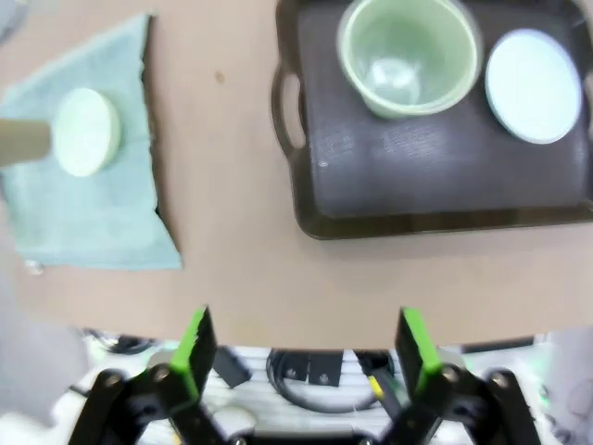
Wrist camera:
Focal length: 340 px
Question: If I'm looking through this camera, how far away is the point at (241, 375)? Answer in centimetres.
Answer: I'd estimate 62.8 centimetres.

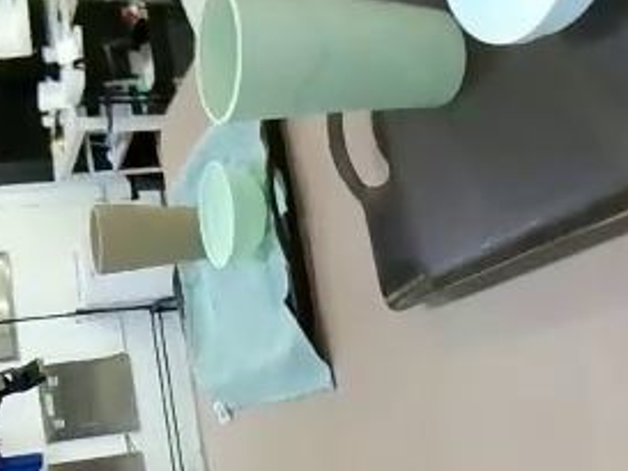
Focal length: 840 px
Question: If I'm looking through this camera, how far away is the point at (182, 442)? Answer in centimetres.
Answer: I'd estimate 430.1 centimetres.

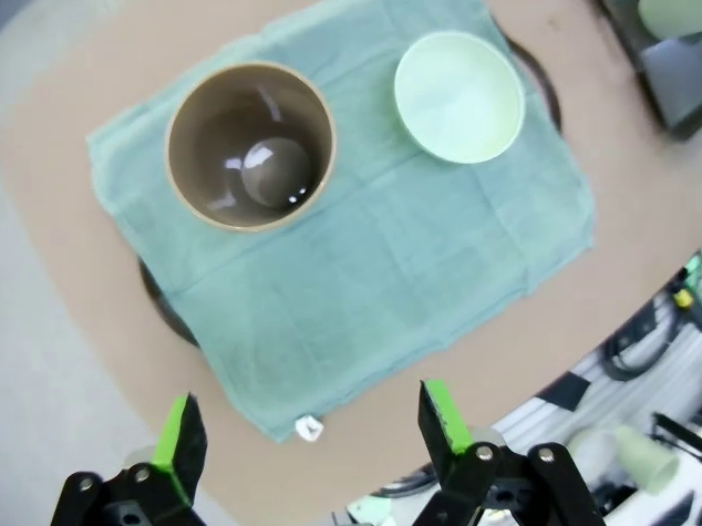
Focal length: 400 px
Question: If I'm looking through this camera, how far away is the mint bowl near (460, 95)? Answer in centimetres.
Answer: I'd estimate 32.0 centimetres.

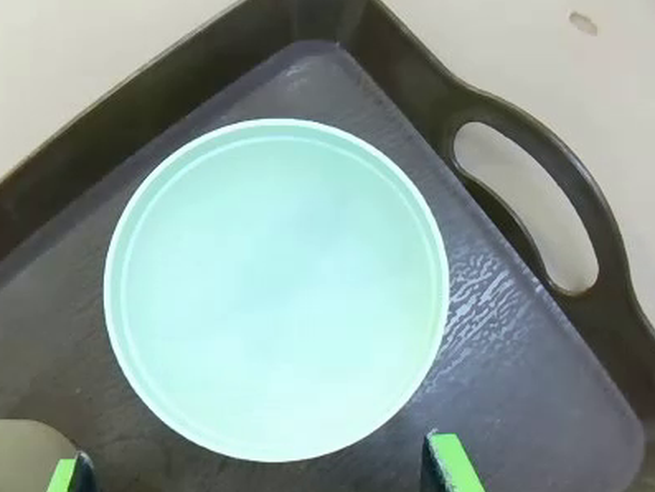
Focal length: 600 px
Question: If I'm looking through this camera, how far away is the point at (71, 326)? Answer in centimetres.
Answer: I'd estimate 24.4 centimetres.

